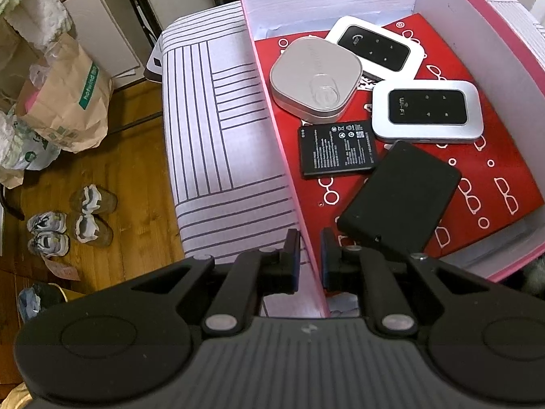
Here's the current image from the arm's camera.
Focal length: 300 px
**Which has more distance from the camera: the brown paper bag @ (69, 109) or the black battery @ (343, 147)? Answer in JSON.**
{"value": "brown paper bag"}

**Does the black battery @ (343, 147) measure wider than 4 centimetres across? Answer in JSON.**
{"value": true}

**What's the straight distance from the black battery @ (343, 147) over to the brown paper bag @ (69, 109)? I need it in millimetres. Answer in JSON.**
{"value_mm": 932}

